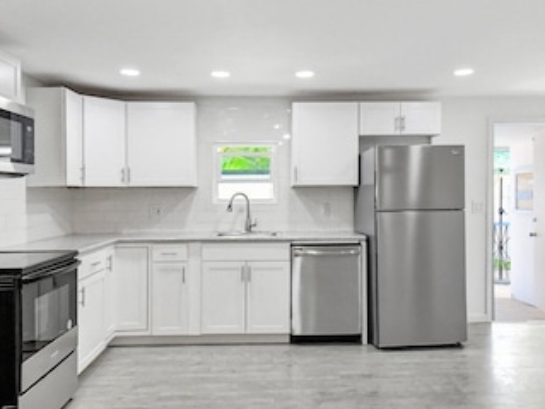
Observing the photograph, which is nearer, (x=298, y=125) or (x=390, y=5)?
(x=390, y=5)

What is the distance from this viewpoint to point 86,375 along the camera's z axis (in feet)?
12.9

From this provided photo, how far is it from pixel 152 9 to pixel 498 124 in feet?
12.7

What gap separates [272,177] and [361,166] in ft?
2.87

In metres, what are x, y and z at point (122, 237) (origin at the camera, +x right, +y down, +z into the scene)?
(-1.38, 0.30, 4.92)

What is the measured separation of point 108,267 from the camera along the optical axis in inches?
172

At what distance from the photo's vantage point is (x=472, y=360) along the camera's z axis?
165 inches

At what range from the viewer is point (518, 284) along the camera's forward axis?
663 cm

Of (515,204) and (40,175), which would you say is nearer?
(40,175)

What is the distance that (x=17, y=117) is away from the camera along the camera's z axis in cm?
318

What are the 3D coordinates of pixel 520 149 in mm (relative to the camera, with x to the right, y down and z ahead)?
(3290, -728, 7011)

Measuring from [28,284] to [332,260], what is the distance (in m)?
2.56

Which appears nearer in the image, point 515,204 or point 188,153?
point 188,153

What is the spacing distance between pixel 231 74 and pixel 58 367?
7.98 feet

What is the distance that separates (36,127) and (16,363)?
90.5 inches

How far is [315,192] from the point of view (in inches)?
207

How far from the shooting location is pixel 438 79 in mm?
4496

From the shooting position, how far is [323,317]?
15.2 ft

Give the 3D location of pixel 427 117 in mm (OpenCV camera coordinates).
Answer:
(1474, -827, 5011)

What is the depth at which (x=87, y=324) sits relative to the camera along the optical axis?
3.88 m

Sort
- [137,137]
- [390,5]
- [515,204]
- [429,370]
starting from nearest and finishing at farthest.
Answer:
[390,5] < [429,370] < [137,137] < [515,204]

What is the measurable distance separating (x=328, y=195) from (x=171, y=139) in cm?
161

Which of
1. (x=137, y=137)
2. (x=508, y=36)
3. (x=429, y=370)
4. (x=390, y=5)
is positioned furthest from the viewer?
(x=137, y=137)
